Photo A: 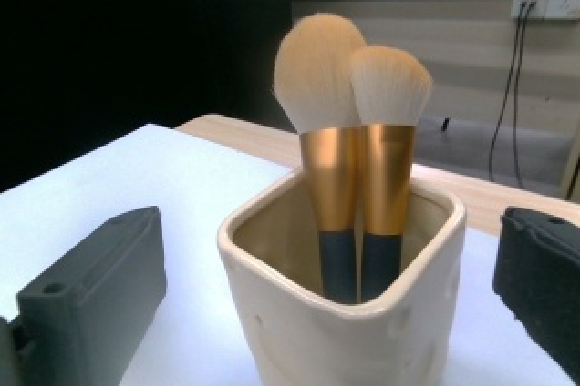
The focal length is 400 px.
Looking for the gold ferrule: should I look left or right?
right
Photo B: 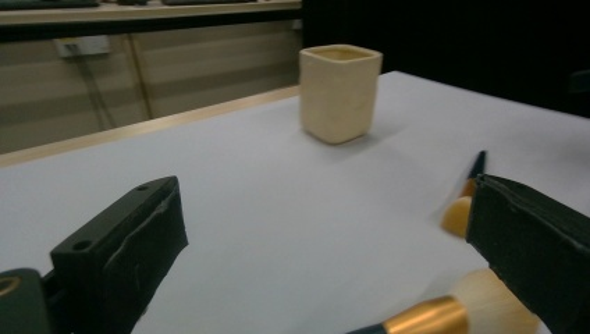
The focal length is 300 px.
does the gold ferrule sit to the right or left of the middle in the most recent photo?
right
